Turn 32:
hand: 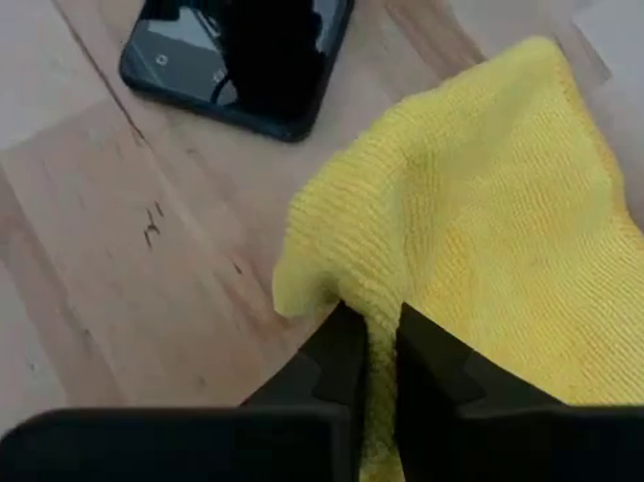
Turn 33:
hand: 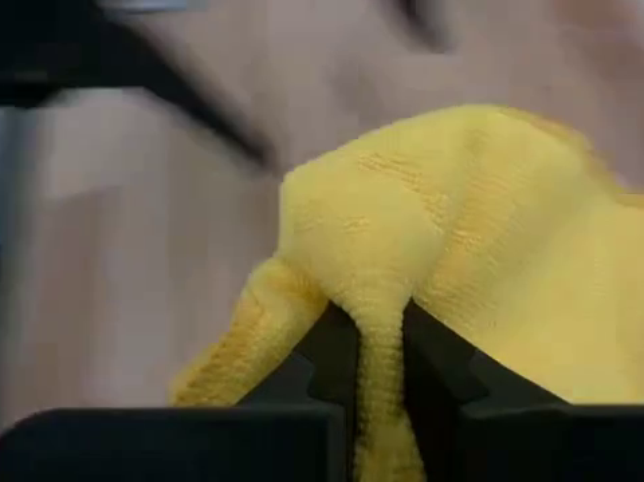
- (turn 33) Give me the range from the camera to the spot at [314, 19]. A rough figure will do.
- 26 cm
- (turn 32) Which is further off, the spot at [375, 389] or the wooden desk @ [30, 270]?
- the wooden desk @ [30, 270]
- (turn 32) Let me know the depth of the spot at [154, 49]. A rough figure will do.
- 16 cm
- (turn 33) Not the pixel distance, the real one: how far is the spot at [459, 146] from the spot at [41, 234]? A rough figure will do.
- 22 cm
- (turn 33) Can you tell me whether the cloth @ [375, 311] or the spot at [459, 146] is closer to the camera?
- the cloth @ [375, 311]
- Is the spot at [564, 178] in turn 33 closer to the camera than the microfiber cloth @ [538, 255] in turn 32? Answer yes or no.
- yes
